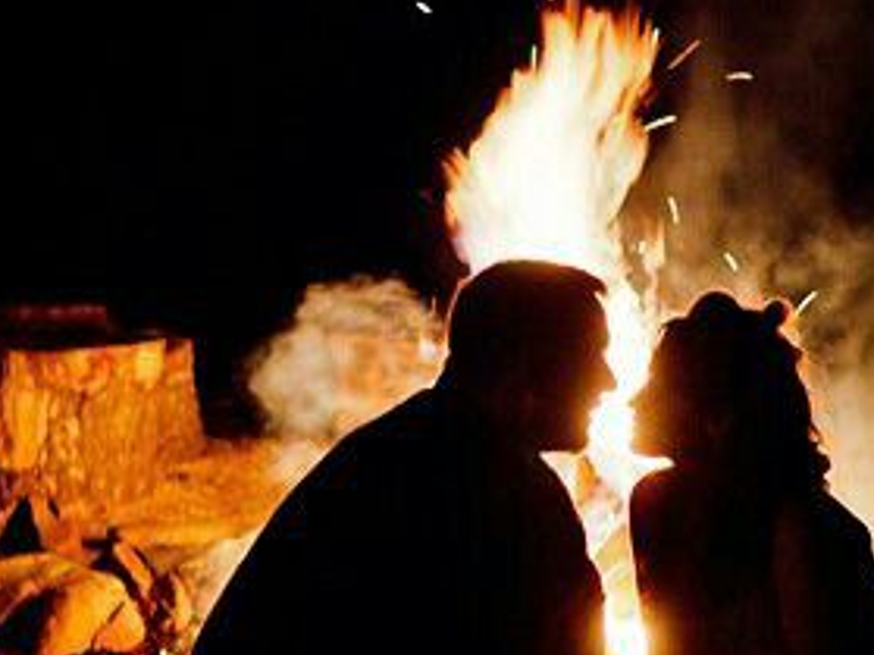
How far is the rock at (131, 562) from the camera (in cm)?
759.4
